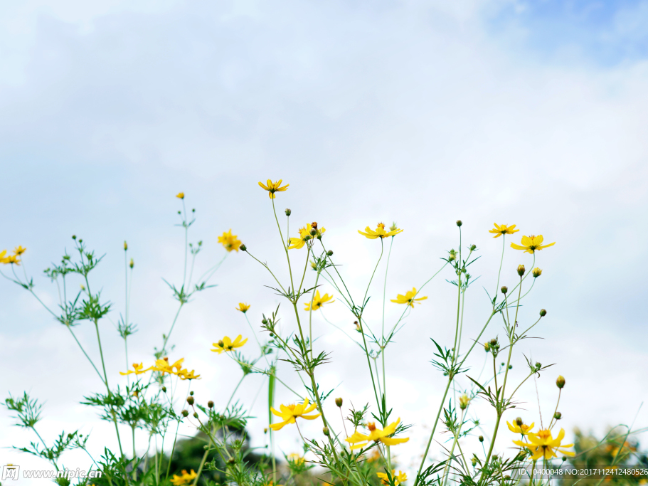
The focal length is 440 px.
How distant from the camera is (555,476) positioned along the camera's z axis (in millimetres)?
2077

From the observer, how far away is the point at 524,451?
1.81 metres

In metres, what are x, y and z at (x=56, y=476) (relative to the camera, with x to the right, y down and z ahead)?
(-1.57, 1.37, 2.54)

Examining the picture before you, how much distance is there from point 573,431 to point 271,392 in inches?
274

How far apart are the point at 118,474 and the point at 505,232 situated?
2449 mm

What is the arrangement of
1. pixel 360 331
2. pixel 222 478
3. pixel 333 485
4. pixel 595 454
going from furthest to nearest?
pixel 595 454 → pixel 222 478 → pixel 360 331 → pixel 333 485

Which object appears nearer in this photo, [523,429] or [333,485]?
[333,485]

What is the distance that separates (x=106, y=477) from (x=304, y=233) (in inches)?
62.9

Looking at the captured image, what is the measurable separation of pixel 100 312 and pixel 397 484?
2302mm

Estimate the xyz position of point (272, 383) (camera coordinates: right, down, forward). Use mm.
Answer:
(-292, 787, 2455)

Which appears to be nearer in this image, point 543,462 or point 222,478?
point 543,462

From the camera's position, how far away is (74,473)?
8.23ft

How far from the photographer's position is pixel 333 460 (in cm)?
195

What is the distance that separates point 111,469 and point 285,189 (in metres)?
1.73

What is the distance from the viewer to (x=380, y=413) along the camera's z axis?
191 cm

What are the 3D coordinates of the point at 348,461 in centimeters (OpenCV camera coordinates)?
(9, 86, 173)

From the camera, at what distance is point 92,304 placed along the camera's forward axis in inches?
118

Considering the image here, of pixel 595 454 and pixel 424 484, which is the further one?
pixel 595 454

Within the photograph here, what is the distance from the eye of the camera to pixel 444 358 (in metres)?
2.09

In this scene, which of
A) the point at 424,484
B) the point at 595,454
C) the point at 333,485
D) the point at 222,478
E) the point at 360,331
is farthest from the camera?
the point at 595,454

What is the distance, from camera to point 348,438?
1.52 m

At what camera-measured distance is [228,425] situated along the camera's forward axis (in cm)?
318

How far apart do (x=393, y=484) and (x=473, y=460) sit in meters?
0.61
